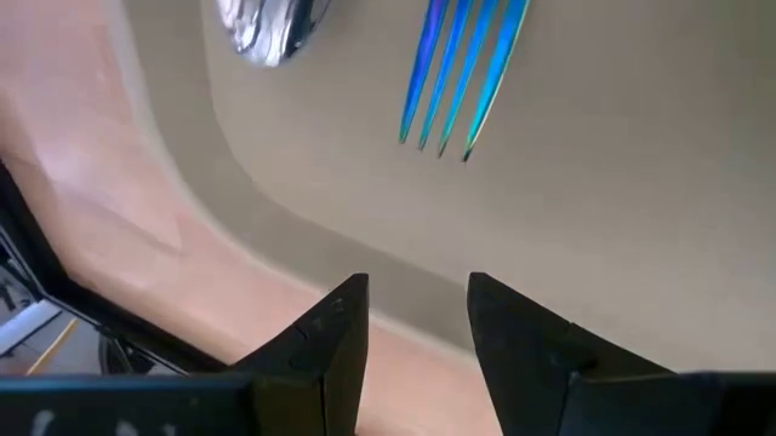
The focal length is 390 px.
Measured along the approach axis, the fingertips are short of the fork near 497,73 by 17 mm.
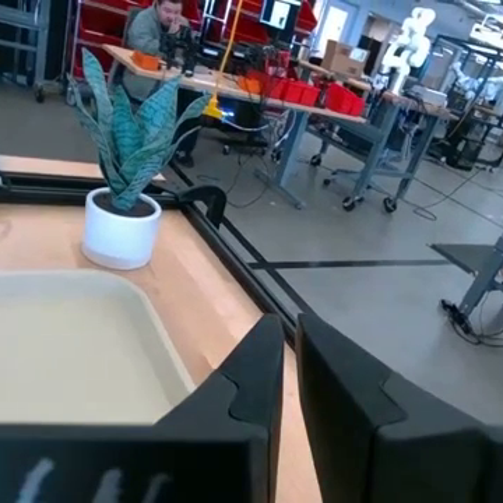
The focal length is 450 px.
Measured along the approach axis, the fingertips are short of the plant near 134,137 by 428 mm.
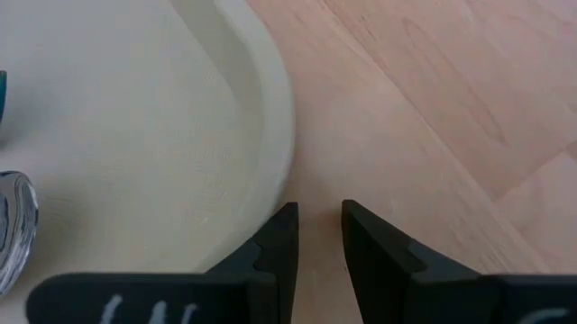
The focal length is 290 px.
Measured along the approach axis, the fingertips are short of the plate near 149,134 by 25 mm.
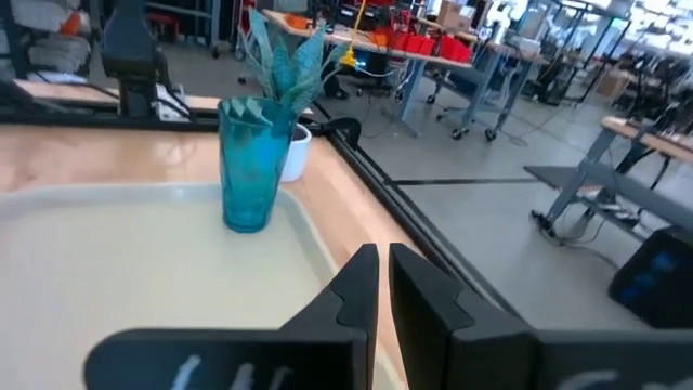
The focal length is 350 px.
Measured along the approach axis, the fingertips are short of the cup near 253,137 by 282 mm.
